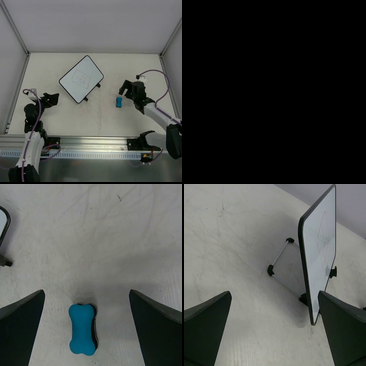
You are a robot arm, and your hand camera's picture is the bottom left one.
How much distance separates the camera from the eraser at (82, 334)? Approximately 20.7 centimetres.
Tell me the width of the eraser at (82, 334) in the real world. I'd put it at 3.4 centimetres.
